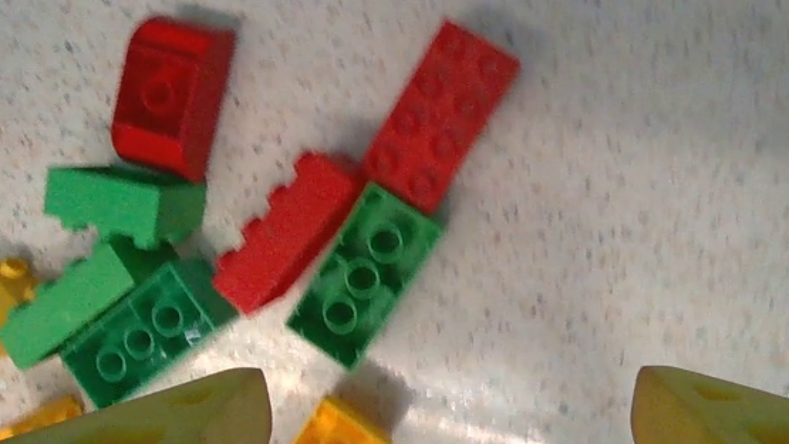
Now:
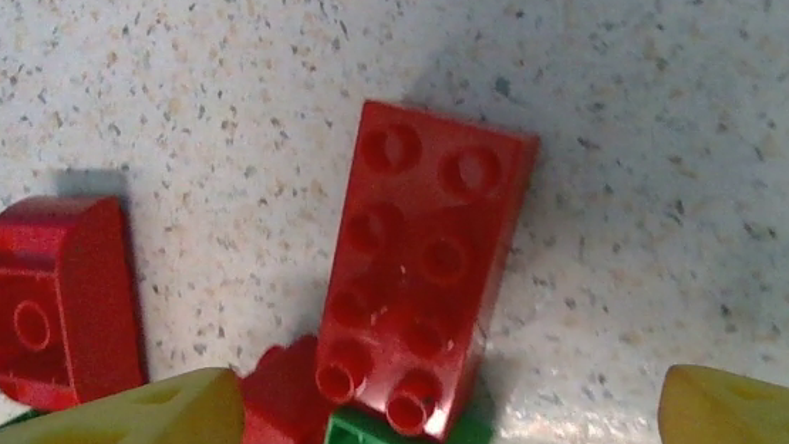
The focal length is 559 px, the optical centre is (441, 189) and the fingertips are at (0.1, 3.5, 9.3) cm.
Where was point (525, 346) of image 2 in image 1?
[479, 184]
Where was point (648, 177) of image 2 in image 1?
[569, 105]
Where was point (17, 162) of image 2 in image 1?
out of view
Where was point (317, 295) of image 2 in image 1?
[360, 130]
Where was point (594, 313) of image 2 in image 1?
[522, 172]
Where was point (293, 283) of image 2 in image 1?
[344, 119]
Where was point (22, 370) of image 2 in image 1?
[138, 122]
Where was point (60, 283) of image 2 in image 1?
[198, 71]
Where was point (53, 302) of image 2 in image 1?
[186, 83]
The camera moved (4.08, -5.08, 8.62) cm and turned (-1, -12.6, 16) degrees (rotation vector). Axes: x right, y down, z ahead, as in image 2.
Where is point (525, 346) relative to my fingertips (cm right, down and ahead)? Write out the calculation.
In image 1: (479, 184)
Lens distortion: small
With the camera's turn undone = (479, 184) rotated by (1, 12.6, -16) degrees = (600, 146)
Parallax in y = 146 - 346 = -200 px
Pixels from centre = 146 - 189 = -43 px
Depth = (focal length · move down - pixels from centre · move ahead) / parallax = (559 · (-5.08) - (-43) · 8.62) / (-200) = (-2839.72 - (-370.66)) / (-200) = -2469.06 / (-200) = 12.3 cm
Right of the camera = (x - centre x) · depth / focal length = (525 - 441) · 12.3 / 559 = 1.8 cm
Down from the camera = (y - centre y) · depth / focal length = (346 - 189) · 12.3 / 559 = 3.5 cm
From the fingertips = (right, down, depth) - fingertips = (1.8, 3.5, 12.3) - (0.1, 3.5, 9.3) = (1.7, 0.0, 3.0) cm
Is that point where the fingertips would close? no
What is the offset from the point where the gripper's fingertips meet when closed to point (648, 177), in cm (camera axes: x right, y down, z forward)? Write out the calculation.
In image 1: (569, 105)
Lens distortion: small
With the camera's turn undone = (569, 105) rotated by (1, 12.6, -16) degrees = (674, 36)
Parallax in y = 36 - 177 = -141 px
Pixels from centre = 36 - 189 = -153 px
Depth = (focal length · move down - pixels from centre · move ahead) / parallax = (559 · (-5.08) - (-153) · 8.62) / (-141) = (-2839.72 - (-1318.86)) / (-141) = -1520.86 / (-141) = 10.8 cm
Right of the camera = (x - centre x) · depth / focal length = (648 - 441) · 10.8 / 559 = 4.0 cm
Down from the camera = (y - centre y) · depth / focal length = (177 - 189) · 10.8 / 559 = -0.2 cm
From the fingertips = (right, down, depth) - fingertips = (4.0, -0.2, 10.8) - (0.1, 3.5, 9.3) = (3.9, -3.7, 1.5) cm
Is that point where the fingertips would close? no
